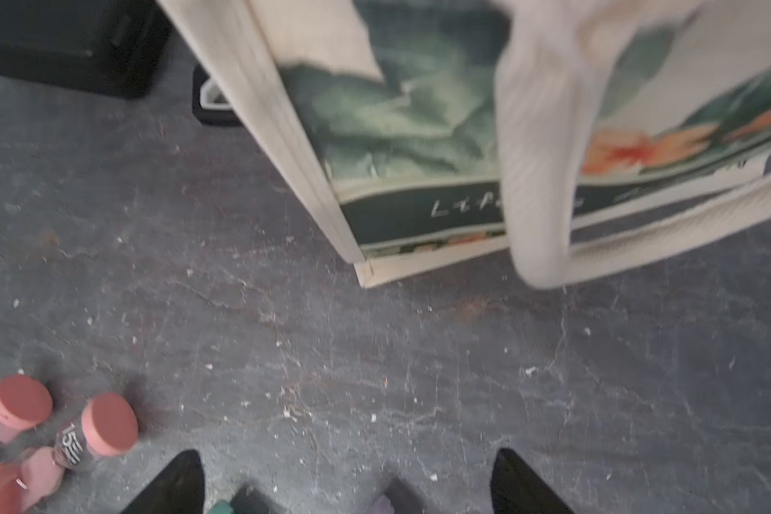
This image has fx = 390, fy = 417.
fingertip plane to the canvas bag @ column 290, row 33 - 3.5 cm
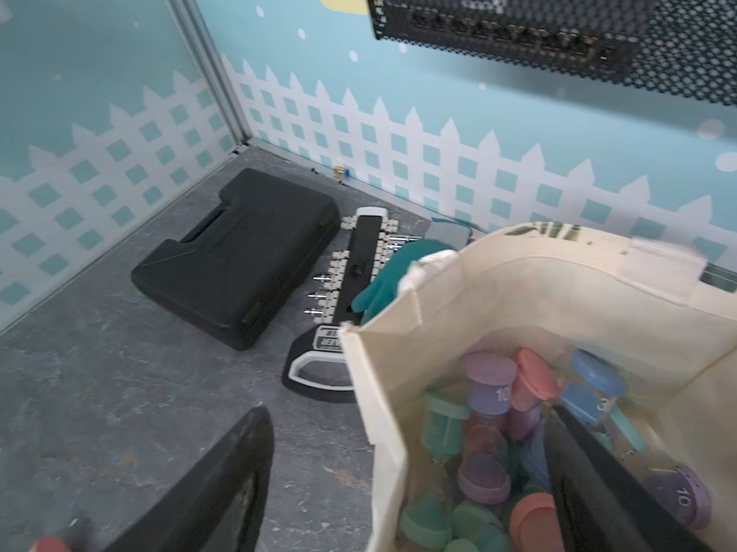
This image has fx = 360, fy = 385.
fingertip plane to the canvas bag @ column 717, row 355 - 12.2 cm
